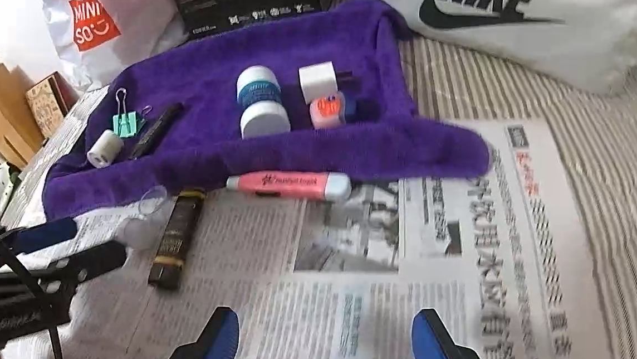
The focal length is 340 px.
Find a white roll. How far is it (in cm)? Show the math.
Position in the image: (317, 79)
Opposite edges: (300, 86), (336, 79)
Size in the image = sqrt((336 - 300)^2 + (86 - 79)^2) = 37 px
Physical size ≈ 2.9 cm
Distance from the camera = focal length * physical size / size in the image = 340 * 2.9 / 37 = 26.6 cm
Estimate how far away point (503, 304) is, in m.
0.159
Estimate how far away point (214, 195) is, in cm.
24.6
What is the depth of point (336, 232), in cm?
20.7
